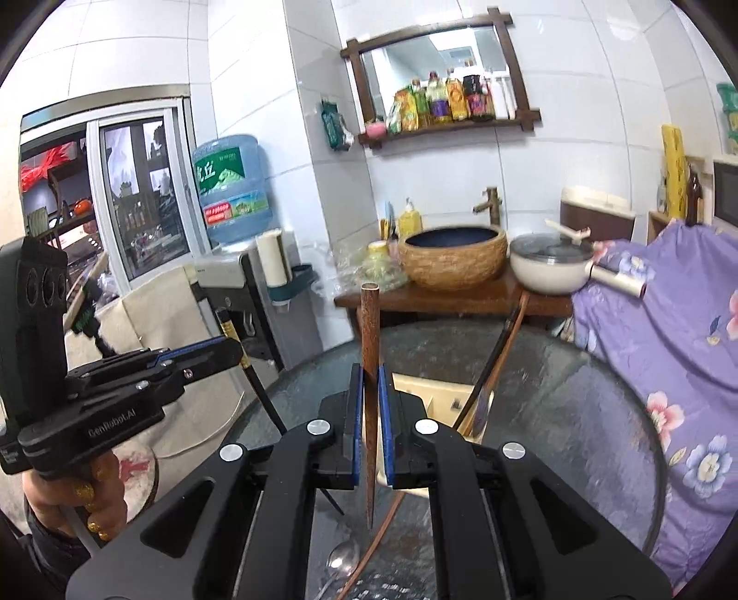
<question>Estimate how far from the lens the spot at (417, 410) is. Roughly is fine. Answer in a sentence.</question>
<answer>The estimated depth of the spot at (417, 410) from the camera is 0.09 m.</answer>
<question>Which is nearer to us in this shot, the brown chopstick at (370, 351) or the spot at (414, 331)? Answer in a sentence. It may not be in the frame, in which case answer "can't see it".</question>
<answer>Checking the brown chopstick at (370, 351) against the spot at (414, 331), the one with less depth is the brown chopstick at (370, 351).</answer>
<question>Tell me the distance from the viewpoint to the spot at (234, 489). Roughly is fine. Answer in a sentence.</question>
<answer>Measured from the camera, the spot at (234, 489) is 0.05 m away.</answer>
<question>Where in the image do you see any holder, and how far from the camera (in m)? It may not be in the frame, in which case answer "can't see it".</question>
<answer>(443, 393), 0.30 m</answer>
